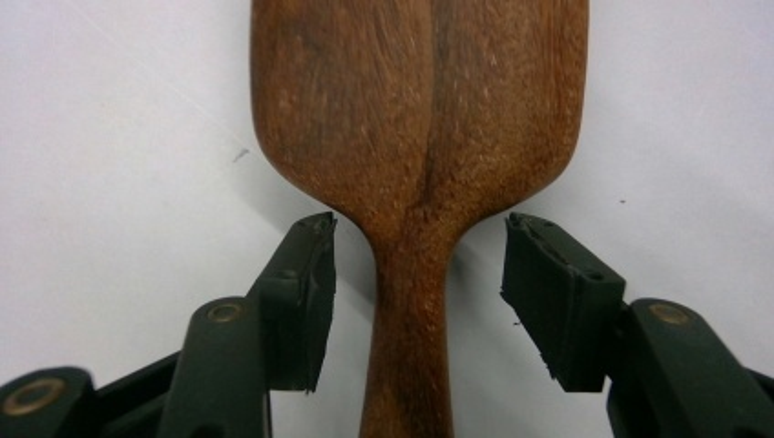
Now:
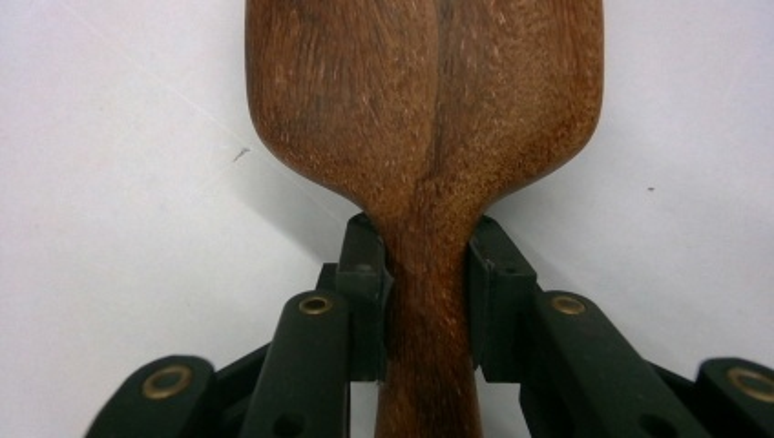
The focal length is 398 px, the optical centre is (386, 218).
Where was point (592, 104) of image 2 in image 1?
[569, 141]
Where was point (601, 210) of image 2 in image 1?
[576, 220]
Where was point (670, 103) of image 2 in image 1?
[647, 120]
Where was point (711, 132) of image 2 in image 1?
[680, 150]
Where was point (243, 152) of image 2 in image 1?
[243, 153]
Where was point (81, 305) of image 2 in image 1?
[90, 296]
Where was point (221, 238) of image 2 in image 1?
[223, 236]
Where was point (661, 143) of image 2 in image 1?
[635, 159]
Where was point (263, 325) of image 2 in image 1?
hidden
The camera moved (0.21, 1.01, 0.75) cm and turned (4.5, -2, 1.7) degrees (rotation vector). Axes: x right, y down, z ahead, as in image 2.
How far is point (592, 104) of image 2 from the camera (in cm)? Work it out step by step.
Same point in image 1: (569, 141)
Lens distortion: small
Without the rotation = (569, 141) rotated by (-4.5, 2, -1.7) degrees = (582, 166)
Parallax in y = 166 - 104 = 62 px
Pixels from centre = 166 - 218 = -52 px
Depth = (focal length * move down - pixels from centre * move ahead) / parallax = (398 * 1.01 - (-52) * 0.75) / 62 = (401.98 - (-39)) / 62 = 440.98 / 62 = 7.1 cm
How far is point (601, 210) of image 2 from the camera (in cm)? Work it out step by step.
Same point in image 1: (576, 220)
Lens distortion: small
Without the rotation = (576, 220) rotated by (-4.5, 2, -1.7) degrees = (594, 246)
Parallax in y = 246 - 210 = 36 px
Pixels from centre = 246 - 218 = 28 px
Depth = (focal length * move down - pixels from centre * move ahead) / parallax = (398 * 1.01 - 28 * 0.75) / 36 = (401.98 - 21) / 36 = 380.98 / 36 = 10.6 cm
